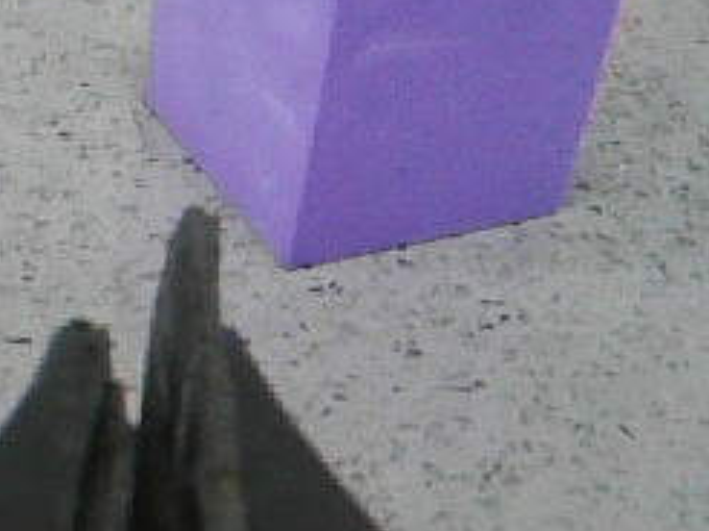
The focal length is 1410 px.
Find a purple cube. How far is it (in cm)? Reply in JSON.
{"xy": [384, 18], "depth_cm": 22.0}
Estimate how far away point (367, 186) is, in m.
0.24
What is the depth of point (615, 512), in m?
0.20
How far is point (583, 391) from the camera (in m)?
0.22
